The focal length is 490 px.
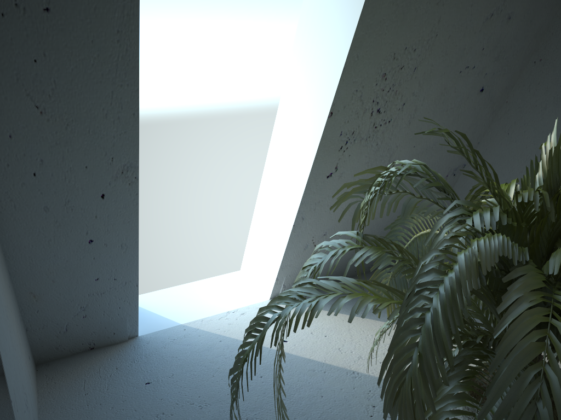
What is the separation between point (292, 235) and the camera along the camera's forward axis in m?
2.16

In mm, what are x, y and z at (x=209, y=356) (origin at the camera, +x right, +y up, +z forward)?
(-284, -587, 1947)

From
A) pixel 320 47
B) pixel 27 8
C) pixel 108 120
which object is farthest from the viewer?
pixel 320 47

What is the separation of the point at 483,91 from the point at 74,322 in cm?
191

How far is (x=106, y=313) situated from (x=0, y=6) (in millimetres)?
1268

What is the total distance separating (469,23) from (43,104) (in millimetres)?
1404

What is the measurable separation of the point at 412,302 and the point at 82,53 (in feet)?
3.19

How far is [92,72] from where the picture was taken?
48.7 inches

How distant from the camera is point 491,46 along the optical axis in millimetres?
1841

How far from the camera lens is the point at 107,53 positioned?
1221 mm

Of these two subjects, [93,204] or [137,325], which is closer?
[93,204]

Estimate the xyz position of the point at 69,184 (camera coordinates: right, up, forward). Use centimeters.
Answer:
(-63, 8, 145)

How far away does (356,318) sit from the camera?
7.13 ft

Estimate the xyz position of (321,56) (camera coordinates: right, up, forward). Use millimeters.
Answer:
(144, 536, 1693)

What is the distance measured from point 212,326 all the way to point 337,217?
2.49 feet

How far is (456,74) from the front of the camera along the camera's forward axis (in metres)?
1.87

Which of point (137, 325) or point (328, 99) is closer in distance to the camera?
point (328, 99)

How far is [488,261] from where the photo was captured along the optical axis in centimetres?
77

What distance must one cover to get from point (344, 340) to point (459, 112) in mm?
1068

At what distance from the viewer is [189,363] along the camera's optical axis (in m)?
1.90

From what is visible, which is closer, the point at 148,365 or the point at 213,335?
the point at 148,365

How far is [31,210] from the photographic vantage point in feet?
4.77

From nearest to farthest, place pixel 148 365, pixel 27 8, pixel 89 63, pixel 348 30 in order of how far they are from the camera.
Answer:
pixel 27 8
pixel 89 63
pixel 348 30
pixel 148 365
